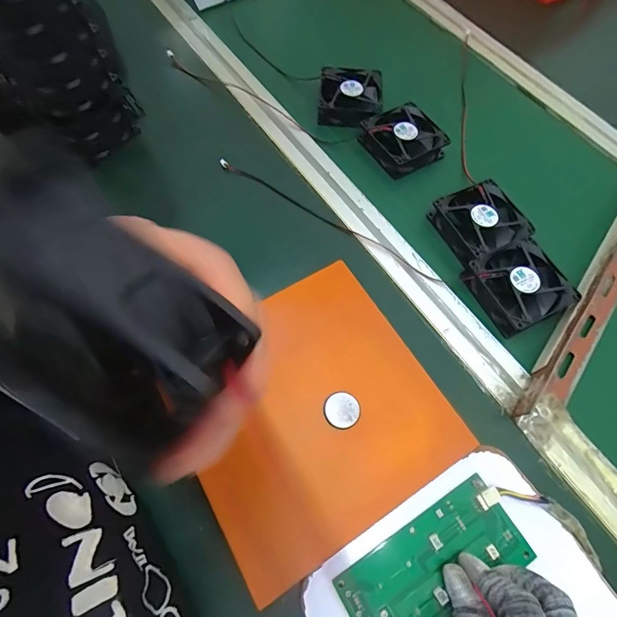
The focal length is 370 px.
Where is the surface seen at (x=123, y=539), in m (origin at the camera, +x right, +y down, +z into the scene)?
(-0.115, 0.144, 0.233)

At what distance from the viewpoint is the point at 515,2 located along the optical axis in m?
0.68

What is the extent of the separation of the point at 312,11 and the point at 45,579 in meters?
0.83

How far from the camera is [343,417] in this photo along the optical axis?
0.990 feet

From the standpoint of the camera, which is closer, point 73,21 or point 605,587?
point 605,587

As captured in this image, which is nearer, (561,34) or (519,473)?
(519,473)

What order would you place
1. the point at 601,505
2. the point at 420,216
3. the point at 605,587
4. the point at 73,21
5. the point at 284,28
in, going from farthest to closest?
the point at 284,28, the point at 420,216, the point at 73,21, the point at 601,505, the point at 605,587

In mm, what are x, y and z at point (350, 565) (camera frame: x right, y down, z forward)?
(30, 183, 266)

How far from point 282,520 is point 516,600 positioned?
152 millimetres

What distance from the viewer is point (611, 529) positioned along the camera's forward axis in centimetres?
29.7

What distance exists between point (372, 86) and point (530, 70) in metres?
0.25

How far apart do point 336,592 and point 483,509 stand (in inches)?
4.85

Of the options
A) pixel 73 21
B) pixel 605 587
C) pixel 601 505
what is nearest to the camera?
pixel 605 587

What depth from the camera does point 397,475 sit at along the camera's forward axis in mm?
290

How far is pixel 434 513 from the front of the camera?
11.04 inches

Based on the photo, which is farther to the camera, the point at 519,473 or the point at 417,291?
the point at 417,291

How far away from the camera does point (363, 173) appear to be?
0.52 meters

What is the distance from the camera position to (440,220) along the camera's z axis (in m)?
0.41

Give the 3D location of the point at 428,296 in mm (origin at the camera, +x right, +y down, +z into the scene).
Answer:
(121, -12, 374)

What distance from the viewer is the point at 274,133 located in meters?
0.56

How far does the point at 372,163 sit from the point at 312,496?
40.5 centimetres

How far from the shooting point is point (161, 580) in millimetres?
240

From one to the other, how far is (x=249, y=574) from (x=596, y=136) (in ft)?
2.06
